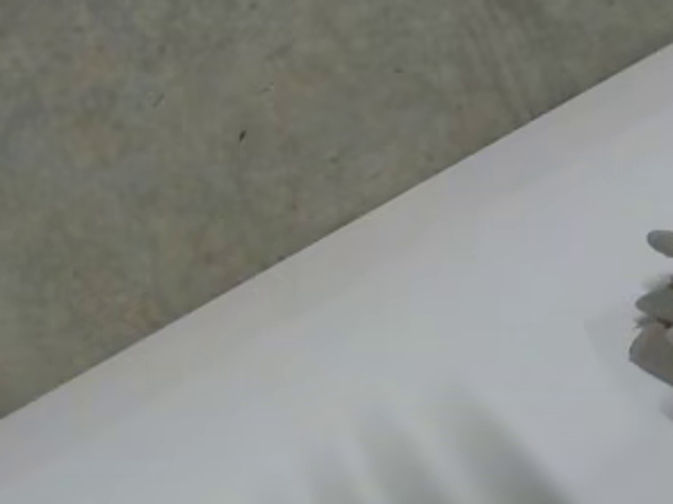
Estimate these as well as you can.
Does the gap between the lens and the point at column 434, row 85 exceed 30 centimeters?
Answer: Yes
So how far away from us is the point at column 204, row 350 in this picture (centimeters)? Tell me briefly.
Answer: The camera is 59.0 centimeters from the point at column 204, row 350.
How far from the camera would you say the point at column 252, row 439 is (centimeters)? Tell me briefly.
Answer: It's 41.6 centimeters away.
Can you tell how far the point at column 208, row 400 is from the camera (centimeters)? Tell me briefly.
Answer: Roughly 49.6 centimeters.
